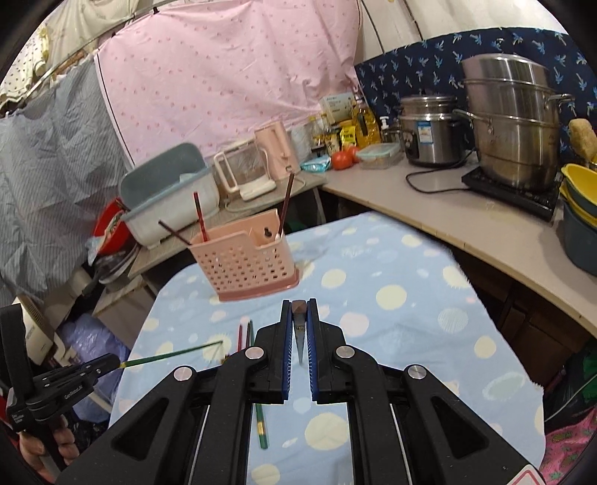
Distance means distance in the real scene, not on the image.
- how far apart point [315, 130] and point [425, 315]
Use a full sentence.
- The direct distance between point [315, 130] and point [425, 315] works out to 1.10 meters.
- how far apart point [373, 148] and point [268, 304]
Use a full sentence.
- The direct distance between point [373, 148] and point [268, 304] works out to 0.74 meters.
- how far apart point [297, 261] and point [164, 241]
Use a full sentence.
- The direct distance between point [297, 261] and point [164, 241] works out to 0.59 meters.
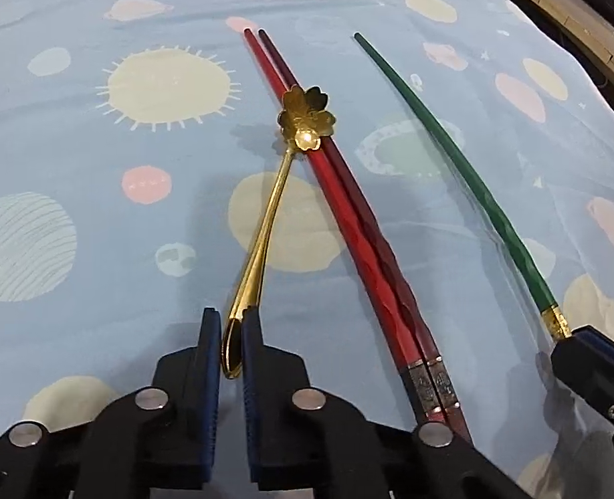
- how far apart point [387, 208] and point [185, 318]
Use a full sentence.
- The direct distance between point [387, 208] and point [185, 318] works out to 0.09 meters.
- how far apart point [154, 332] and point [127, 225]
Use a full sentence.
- The direct distance between point [154, 332] and point [127, 225] works out to 0.04 meters.
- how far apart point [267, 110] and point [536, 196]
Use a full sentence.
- The direct distance between point [267, 110] and point [536, 196] works out to 0.15 meters.
